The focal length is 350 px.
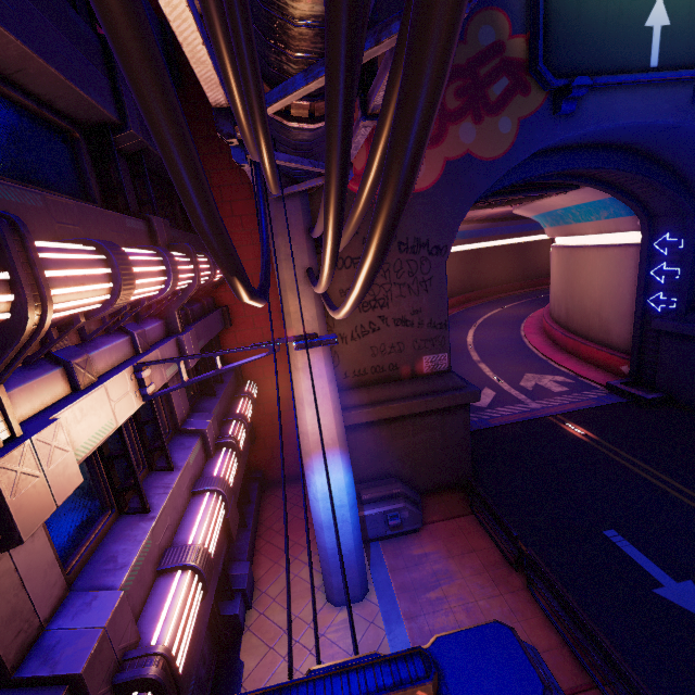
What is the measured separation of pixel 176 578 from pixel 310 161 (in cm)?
704

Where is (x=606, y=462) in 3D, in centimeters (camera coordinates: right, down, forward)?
(1030, 456, 1382)

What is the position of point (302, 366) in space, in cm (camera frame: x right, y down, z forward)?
(-121, 51, 934)

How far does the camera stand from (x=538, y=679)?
3.36 feet

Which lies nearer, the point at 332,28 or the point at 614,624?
the point at 332,28

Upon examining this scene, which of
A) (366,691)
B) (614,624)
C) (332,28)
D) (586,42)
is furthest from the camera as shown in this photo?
(586,42)

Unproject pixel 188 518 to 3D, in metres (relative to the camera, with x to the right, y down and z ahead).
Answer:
(-2.89, 3.10, 6.30)

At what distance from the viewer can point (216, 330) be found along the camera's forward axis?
36.1 ft

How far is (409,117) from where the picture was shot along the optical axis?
143 cm

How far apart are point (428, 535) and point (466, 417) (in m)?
4.14

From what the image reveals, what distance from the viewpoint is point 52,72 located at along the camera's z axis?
181 inches

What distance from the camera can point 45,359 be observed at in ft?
13.8

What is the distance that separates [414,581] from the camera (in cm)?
967

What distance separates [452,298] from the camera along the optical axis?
49.8 m

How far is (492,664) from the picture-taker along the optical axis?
1.07 m

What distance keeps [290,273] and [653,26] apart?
1280 centimetres

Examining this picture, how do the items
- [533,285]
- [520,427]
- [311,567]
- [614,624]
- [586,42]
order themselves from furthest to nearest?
[533,285] > [520,427] > [586,42] > [614,624] > [311,567]

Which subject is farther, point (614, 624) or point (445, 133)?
point (445, 133)

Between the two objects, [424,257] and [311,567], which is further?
[424,257]

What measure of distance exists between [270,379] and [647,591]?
12687mm

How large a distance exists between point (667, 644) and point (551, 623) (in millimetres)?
2335

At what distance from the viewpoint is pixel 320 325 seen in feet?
31.5

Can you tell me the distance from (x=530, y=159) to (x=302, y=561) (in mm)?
16718
